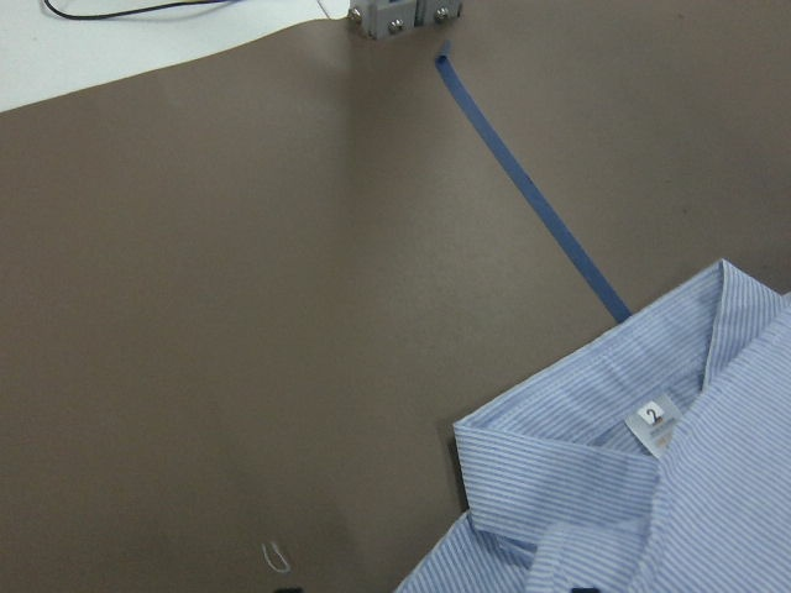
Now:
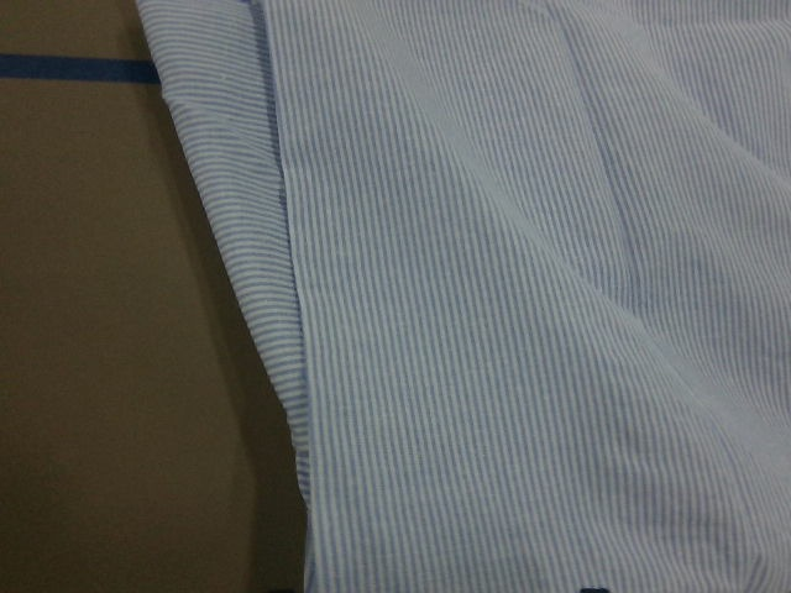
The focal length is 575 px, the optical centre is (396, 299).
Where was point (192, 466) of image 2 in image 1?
out of view
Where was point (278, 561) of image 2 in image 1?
out of view
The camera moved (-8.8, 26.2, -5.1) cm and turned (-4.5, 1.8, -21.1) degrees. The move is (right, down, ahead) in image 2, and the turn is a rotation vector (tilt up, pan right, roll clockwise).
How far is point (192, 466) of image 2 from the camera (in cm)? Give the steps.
In image 1: out of view, so can't triangulate
Depth by eye ≈ 17.0 cm
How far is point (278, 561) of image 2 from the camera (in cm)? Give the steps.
In image 1: out of view, so can't triangulate
Depth by eye ≈ 16.8 cm
